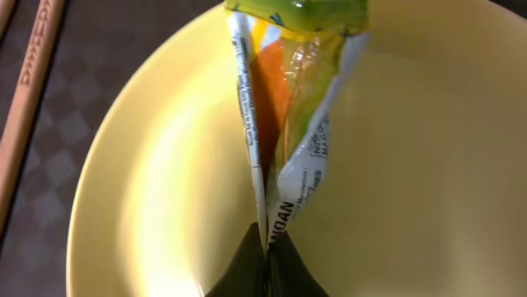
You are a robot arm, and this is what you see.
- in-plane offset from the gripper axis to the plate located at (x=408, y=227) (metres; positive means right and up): [+0.054, +0.004]
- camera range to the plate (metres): 0.097
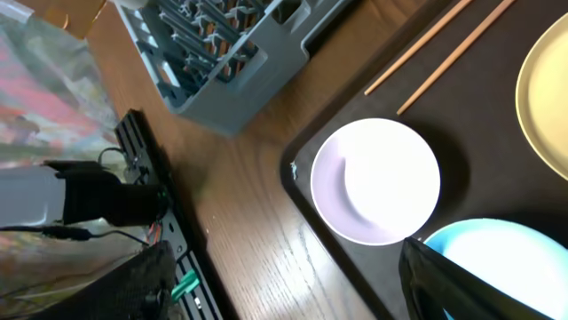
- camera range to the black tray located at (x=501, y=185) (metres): 0.257
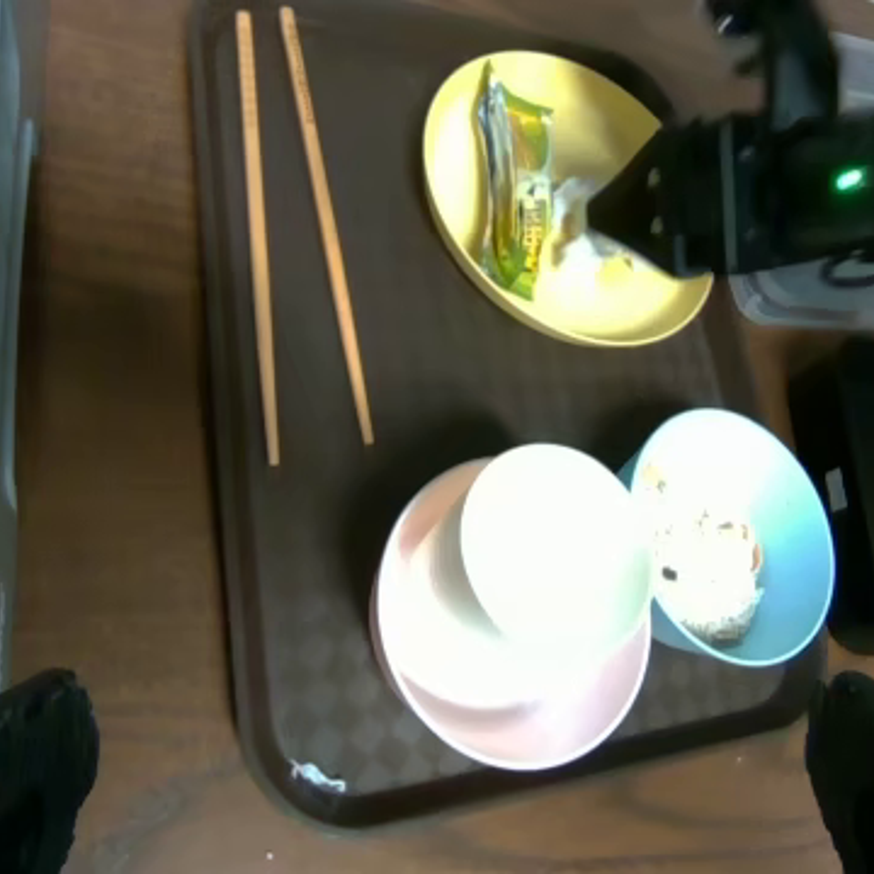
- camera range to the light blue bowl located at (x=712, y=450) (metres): 0.407
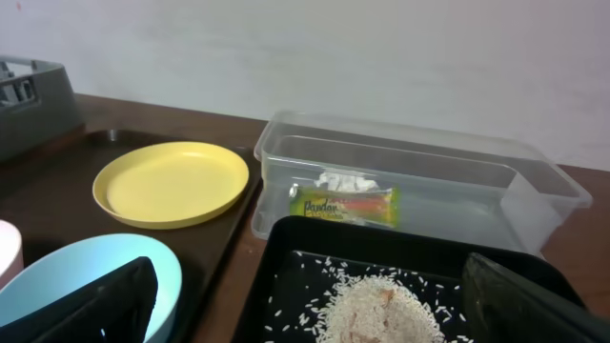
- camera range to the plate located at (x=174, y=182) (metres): 0.405
